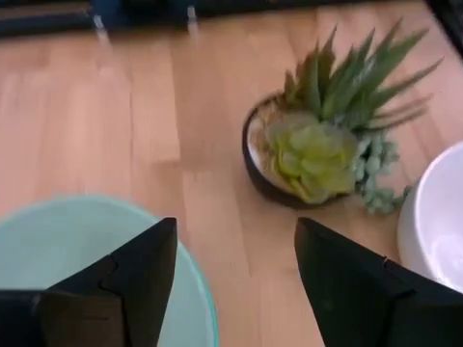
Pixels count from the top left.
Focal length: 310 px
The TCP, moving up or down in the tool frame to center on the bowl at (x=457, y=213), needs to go 61 millimeters down.
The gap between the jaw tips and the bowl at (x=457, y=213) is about 247 millimeters.
